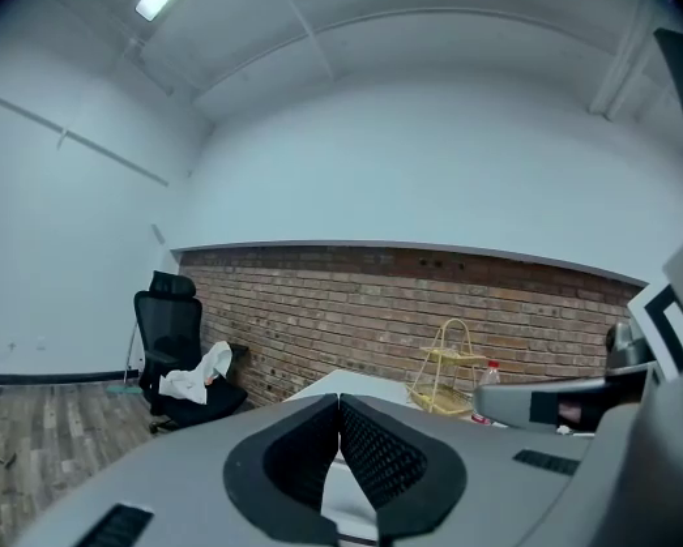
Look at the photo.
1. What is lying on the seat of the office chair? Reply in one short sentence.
A crumpled white cloth is lying on the seat of the office chair.
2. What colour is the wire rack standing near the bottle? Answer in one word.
Yellow
3. How far from the camera would you say point (173, 282) is?
111.6 cm
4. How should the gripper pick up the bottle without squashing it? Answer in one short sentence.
Close the jaws gently around the middle of the bottle and lift it slowly while keeping it upright.
